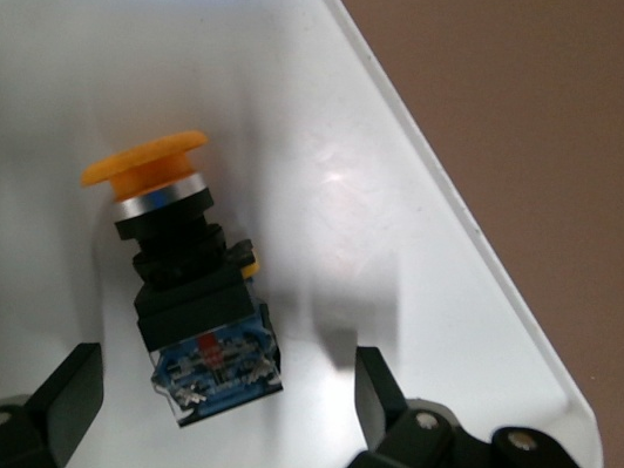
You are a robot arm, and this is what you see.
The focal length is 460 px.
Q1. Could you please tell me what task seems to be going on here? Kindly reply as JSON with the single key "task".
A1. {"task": "apparently getting ready to pick up a push-button switch from a white tray"}

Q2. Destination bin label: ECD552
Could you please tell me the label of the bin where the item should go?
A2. Bin ECD552

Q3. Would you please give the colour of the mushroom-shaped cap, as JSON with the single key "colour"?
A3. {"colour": "orange"}

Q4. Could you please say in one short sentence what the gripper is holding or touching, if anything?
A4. The gripper doesn't appear to be holding or touching any object.

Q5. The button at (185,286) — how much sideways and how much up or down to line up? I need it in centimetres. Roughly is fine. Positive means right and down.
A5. [-1, -4]

